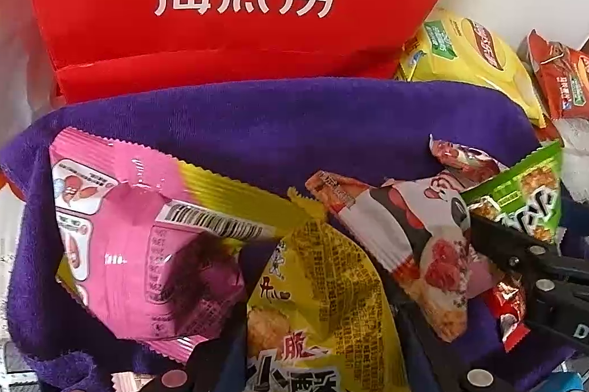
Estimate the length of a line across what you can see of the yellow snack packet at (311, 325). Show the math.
Physical size ≈ 4.4 cm
Endpoints: (248, 324), (394, 328)
Apparent size = √((394 − 248)² + (328 − 324)²) = 146 px
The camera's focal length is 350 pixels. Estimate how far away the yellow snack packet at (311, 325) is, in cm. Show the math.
Depth = focal length × physical size ÷ apparent size = 350 × 4.4 ÷ 146 = 10.5 cm
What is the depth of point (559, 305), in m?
0.102
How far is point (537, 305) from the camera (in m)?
0.108
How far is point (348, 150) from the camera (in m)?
0.218
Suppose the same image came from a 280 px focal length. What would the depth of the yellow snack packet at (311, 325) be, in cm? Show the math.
Depth = focal length × physical size ÷ apparent size = 280 × 4.4 ÷ 146 = 8.4 cm
